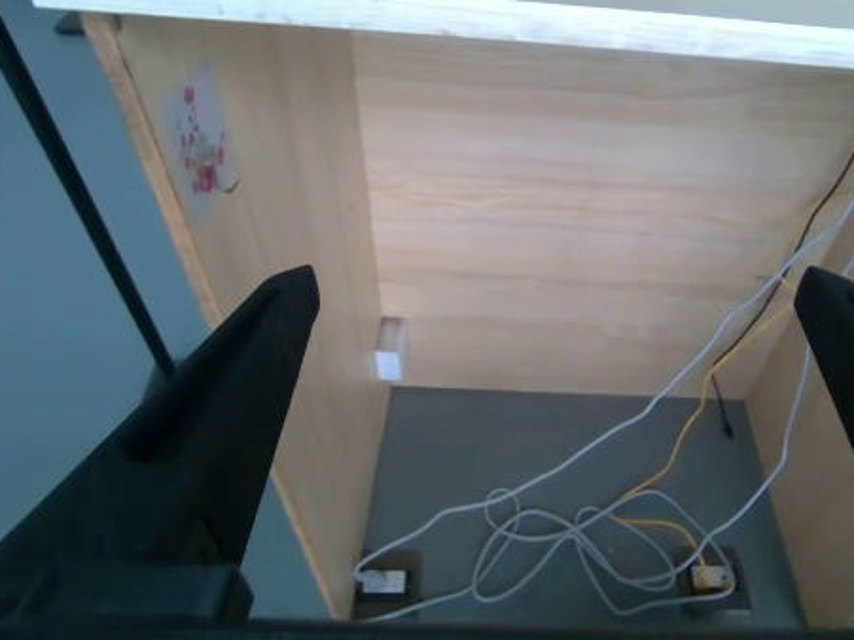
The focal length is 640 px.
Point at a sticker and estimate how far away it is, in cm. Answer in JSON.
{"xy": [203, 173], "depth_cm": 38.5}
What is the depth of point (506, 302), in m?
1.14
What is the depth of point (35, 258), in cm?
135.6
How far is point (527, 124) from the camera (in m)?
0.89
